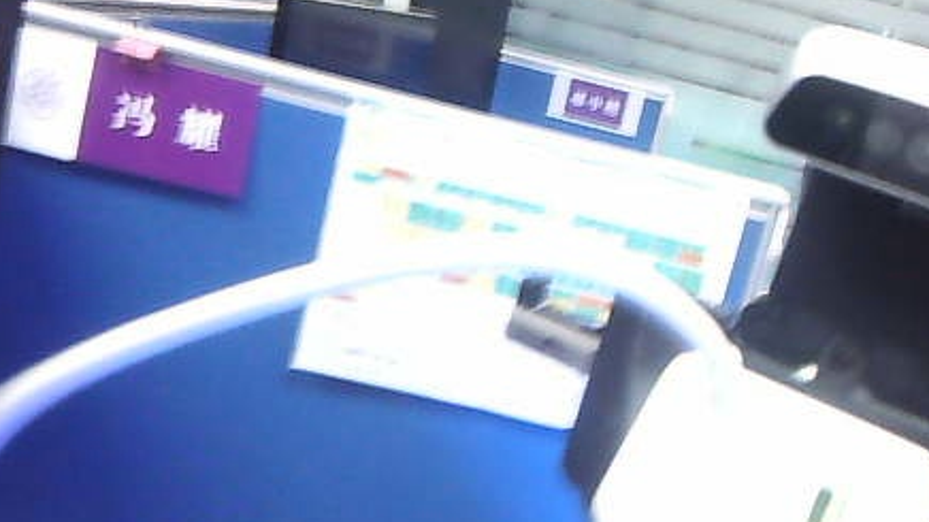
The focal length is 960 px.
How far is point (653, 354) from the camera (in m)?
0.216
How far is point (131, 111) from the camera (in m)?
0.632
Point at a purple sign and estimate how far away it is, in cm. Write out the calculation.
Position in the image: (169, 122)
Endpoints: (87, 101), (251, 140)
Size in the image = √((251 − 87)² + (140 − 101)²) = 169 px
Real size ≈ 10.6 cm
Depth = focal length × real size ÷ size in the image = 960 × 10.6 ÷ 169 = 60.2 cm
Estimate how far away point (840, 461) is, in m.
0.142
